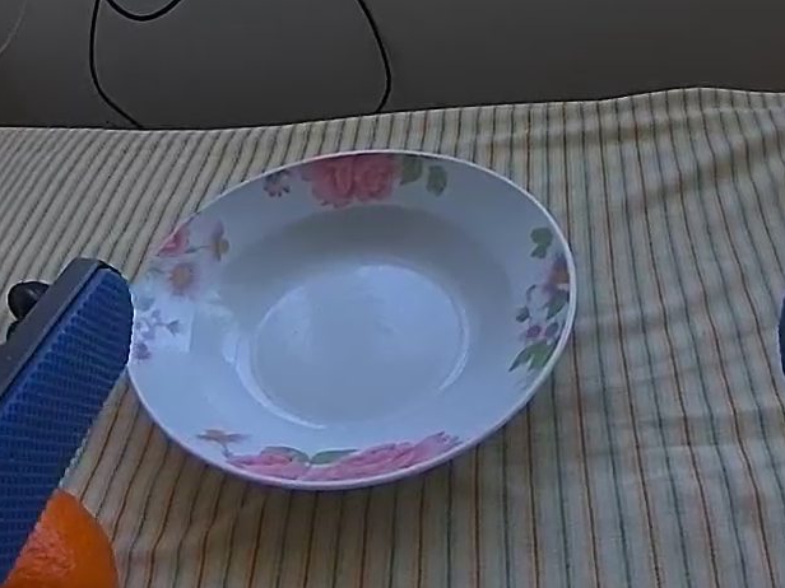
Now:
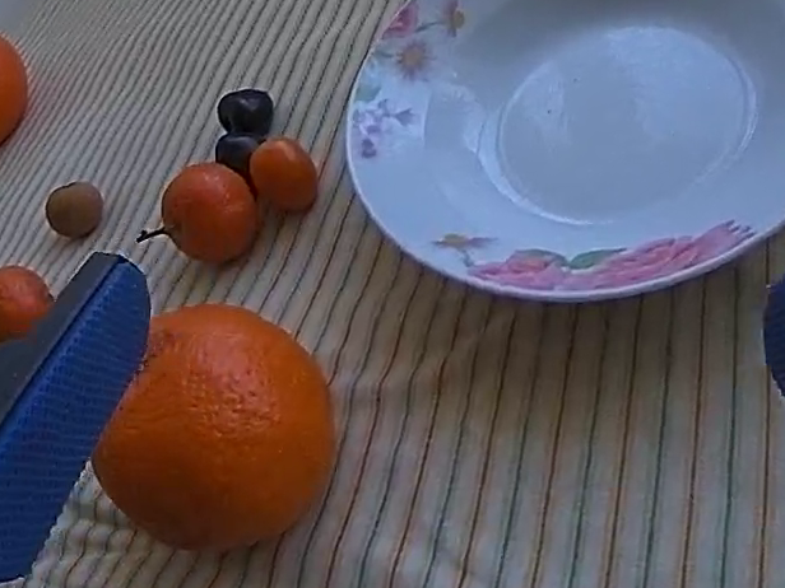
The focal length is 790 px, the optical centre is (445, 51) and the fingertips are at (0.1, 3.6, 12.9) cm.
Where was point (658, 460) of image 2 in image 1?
out of view
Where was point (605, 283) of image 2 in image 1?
[339, 476]
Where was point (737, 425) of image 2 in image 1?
out of view
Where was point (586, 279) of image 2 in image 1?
[324, 472]
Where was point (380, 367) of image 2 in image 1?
[153, 534]
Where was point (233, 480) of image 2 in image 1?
out of view
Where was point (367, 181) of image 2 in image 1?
[141, 378]
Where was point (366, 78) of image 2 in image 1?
[141, 289]
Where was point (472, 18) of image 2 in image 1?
[234, 246]
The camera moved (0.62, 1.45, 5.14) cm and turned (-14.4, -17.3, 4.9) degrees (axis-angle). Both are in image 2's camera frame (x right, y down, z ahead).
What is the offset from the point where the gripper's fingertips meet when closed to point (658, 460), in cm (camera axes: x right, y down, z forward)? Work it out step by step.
Match in image 1: out of view, so can't triangulate
Depth by eye ≈ 17.2 cm
Right of the camera ≈ 5.3 cm
Down from the camera ≈ 10.2 cm
Offset = (right, down, depth) − fingertips = (5.3, 10.2, 17.2) − (0.1, 3.6, 12.9) = (5.2, 6.6, 4.3) cm
Between the fingers? no
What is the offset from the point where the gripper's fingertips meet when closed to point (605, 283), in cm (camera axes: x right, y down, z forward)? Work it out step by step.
Match in image 1: (339, 476)
Lens distortion: too large to triangulate
Depth by eye ≈ 18.8 cm
Right of the camera ≈ 4.0 cm
Down from the camera ≈ 5.8 cm
Offset = (right, down, depth) − fingertips = (4.0, 5.8, 18.8) − (0.1, 3.6, 12.9) = (3.9, 2.2, 5.9) cm
Between the fingers? no
